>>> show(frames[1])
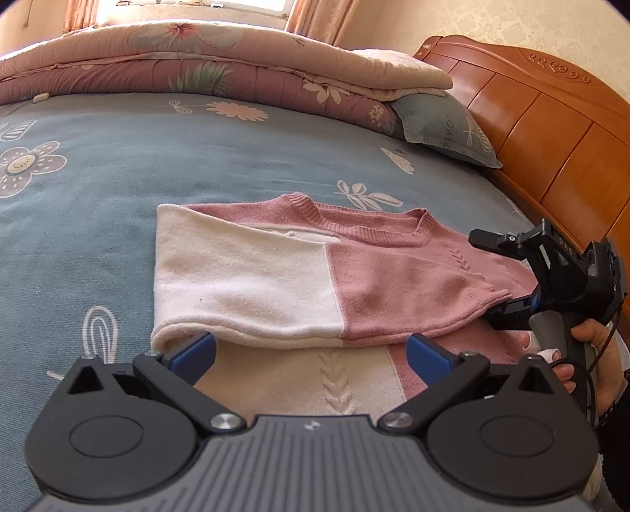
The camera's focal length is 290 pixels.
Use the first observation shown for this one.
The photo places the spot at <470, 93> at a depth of 1007 mm.
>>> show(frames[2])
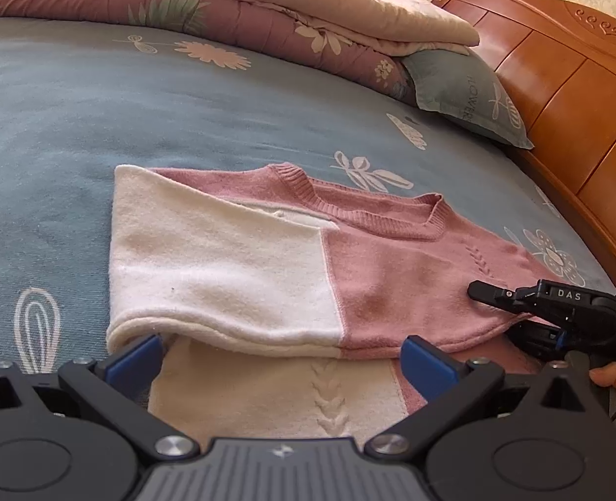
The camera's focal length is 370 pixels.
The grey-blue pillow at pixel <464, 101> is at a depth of 815 mm.
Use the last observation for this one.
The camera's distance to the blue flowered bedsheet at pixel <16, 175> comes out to 214 mm.
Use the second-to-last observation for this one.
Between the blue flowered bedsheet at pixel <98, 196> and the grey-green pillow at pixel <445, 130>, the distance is 906 mm.
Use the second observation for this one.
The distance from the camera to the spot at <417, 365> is 129 mm.
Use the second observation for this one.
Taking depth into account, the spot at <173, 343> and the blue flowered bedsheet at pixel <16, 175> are 196 mm apart.
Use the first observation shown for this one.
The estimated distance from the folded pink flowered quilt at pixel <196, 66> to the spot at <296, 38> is 290 mm.
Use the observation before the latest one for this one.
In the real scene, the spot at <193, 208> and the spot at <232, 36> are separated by 638 mm, point to point.
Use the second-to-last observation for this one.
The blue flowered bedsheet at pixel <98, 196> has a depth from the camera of 255 mm.
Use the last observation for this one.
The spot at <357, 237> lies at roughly 314 mm from the camera.
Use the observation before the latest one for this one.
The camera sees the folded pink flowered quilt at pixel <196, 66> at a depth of 604 mm.
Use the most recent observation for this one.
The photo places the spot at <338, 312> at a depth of 234 mm.
